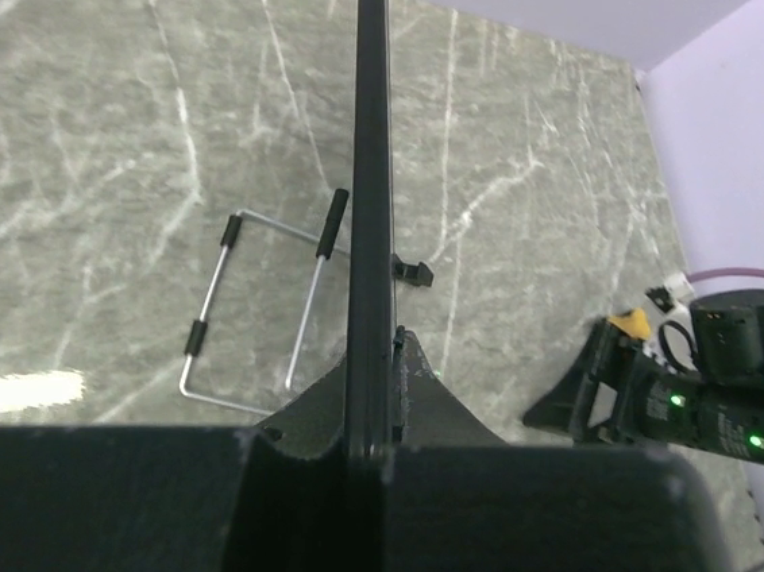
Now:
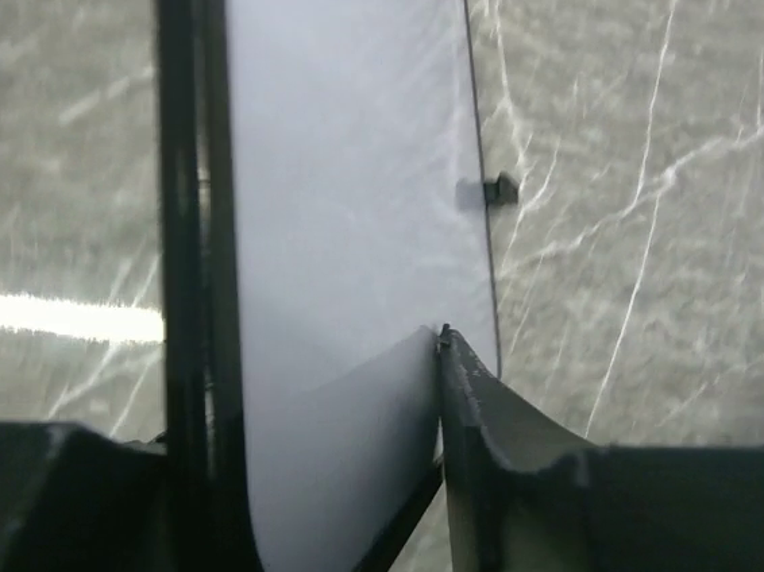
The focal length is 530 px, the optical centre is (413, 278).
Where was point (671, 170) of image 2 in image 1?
[466, 214]
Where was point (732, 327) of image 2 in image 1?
[529, 327]
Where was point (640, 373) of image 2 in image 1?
[463, 381]
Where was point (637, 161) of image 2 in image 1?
[439, 213]
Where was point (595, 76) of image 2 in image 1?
[395, 149]
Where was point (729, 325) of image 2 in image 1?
[526, 327]
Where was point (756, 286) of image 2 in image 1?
[543, 291]
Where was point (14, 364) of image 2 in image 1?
out of view
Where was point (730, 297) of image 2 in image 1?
[525, 304]
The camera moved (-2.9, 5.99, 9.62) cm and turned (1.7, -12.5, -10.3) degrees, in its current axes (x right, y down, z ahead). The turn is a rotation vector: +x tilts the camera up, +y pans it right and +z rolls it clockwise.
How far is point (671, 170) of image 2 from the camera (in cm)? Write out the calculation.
In image 1: (466, 214)
Lens distortion: small
Corrected for the turn = (466, 214) rotated by (-1.7, 12.5, 10.3) degrees = (596, 249)
Disparity in y = 249 - 170 = 79 px
Pixels from centre = 249 - 278 = -29 px
Depth = (focal length * move down - pixels from centre * move ahead) / disparity = (530 * 5.99 - (-29) * 9.62) / 79 = (3174.7 - (-278.98)) / 79 = 3453.68 / 79 = 43.7 cm
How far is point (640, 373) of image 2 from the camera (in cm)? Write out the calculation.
In image 1: (463, 381)
Lens distortion: small
Corrected for the turn = (463, 381) rotated by (-1.7, 12.5, 10.3) degrees = (562, 420)
Disparity in x = 562 - 640 = -78 px
Pixels from centre = 562 - 413 = 149 px
Depth = (focal length * move right - pixels from centre * move ahead) / disparity = (530 * (-2.9) - 149 * 9.62) / (-78) = (-1537 - 1433.38) / (-78) = -2970.38 / (-78) = 38.1 cm
